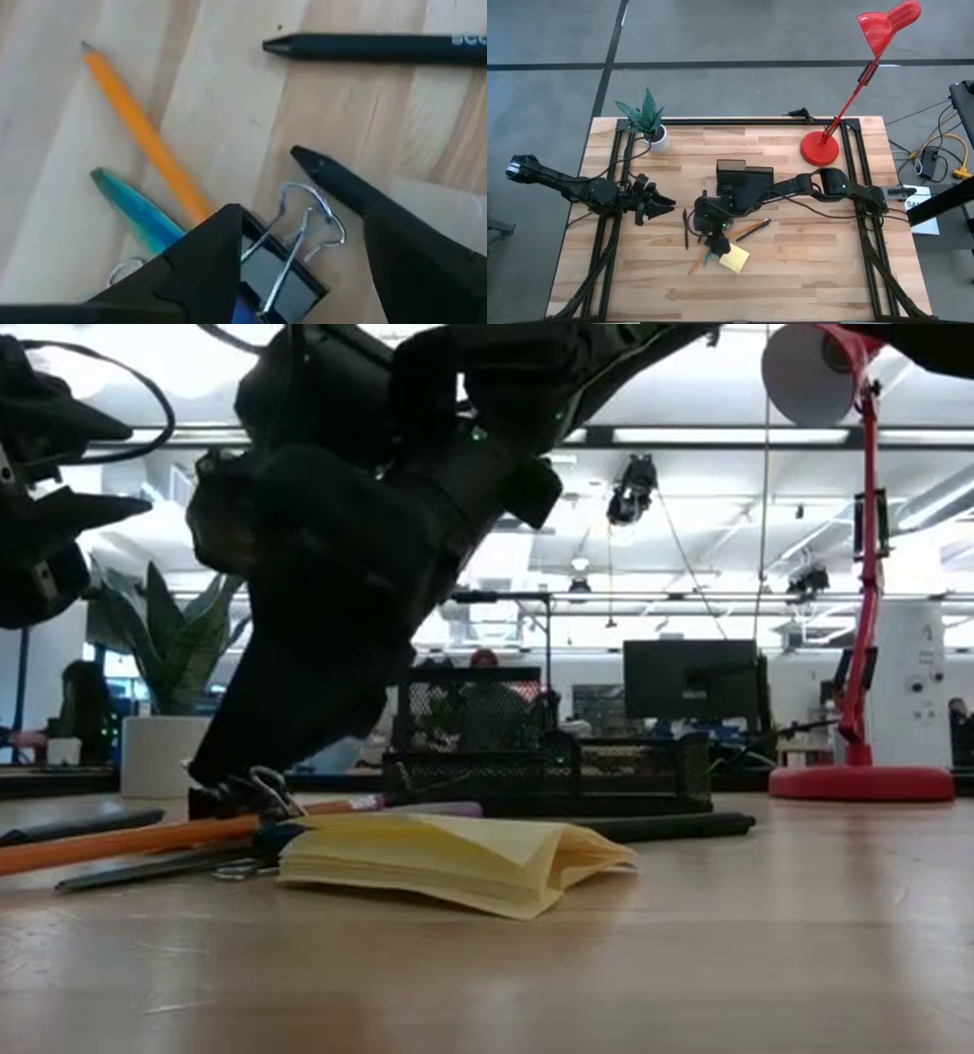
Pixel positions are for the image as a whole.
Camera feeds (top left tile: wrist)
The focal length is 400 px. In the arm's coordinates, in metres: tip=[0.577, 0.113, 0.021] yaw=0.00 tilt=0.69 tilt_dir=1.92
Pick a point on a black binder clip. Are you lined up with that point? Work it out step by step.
Black binder clip: at (282, 284)
Where the gripper would land if lowered straight down: (322, 235)
Offset right in the image: about -0.013 m
Offset up in the image: about -0.015 m
Image right, in the arm's axes = (cos(yaw), sin(yaw)) = (cos(0.00), sin(0.00)) = (1.000, 0.000)
Image up, in the arm's axes = (-sin(yaw), cos(yaw)) = (0.000, 1.000)
Move = offset right * image right + offset up * image up = -0.013 * (1.000, 0.000) + (-0.015) * (0.000, 1.000) = (-0.013, -0.015) m
New position = tip + move = (0.577, 0.113) + (-0.013, -0.015) = (0.564, 0.098) m
Distance to move = sqrt((-0.013)^2 + (-0.015)^2) = 0.01985 m
Lined up (within 0.02 m)? 0.01985 < 0.02, so yes
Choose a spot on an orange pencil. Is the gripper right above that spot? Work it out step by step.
Orange pencil: at (145, 146)
Where the gripper would land if lowered straight down: (322, 235)
Offset right in the image: about -0.065 m
Offset up in the image: about 0.034 m
Image right, in the arm's axes = (cos(yaw), sin(yaw)) = (cos(0.00), sin(0.00)) = (1.000, 0.000)
Image up, in the arm's axes = (-sin(yaw), cos(yaw)) = (0.000, 1.000)
Move = offset right * image right + offset up * image up = -0.065 * (1.000, 0.000) + 0.034 * (0.000, 1.000) = (-0.065, 0.034) m
New position = tip + move = (0.577, 0.113) + (-0.065, 0.034) = (0.512, 0.147) m
Distance to move = sqrt((-0.065)^2 + 0.034^2) = 0.073 m
Lined up (within 0.02 m)? 0.073 >= 0.02, so no
